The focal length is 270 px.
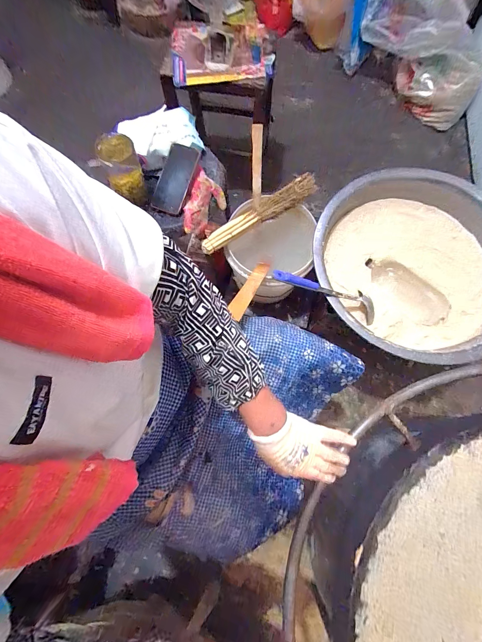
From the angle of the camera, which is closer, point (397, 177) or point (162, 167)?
point (162, 167)

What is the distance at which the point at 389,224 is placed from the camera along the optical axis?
78.8 centimetres

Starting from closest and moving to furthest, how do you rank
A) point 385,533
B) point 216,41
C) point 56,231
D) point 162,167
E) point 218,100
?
point 56,231
point 385,533
point 162,167
point 216,41
point 218,100

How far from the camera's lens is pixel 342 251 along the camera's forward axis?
0.77 m

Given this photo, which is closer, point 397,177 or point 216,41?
point 397,177

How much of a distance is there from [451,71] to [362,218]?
1.01m

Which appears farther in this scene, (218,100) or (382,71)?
(382,71)

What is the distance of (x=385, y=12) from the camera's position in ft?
3.77

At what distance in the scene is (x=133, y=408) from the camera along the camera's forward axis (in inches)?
12.97

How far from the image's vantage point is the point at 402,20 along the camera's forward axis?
1165 millimetres

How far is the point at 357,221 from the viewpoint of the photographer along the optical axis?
798mm

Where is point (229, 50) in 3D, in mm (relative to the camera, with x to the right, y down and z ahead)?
(-37, -861, 848)

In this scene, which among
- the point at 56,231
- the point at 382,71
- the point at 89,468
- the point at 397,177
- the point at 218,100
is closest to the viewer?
the point at 56,231

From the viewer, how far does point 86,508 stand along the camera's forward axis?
0.22 metres

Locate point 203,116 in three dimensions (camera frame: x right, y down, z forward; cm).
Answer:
(-16.5, -90.6, 117.8)

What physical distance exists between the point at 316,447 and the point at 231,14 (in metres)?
1.19

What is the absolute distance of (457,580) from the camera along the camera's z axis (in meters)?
0.38

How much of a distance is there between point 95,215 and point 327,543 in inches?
28.05

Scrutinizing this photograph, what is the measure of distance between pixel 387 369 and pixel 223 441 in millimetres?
760

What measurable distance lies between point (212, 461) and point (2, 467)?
360 millimetres

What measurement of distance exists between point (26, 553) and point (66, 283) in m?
0.20

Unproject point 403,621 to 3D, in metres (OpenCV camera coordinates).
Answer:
(0.227, 0.419, 0.371)

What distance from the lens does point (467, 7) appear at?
3.547ft
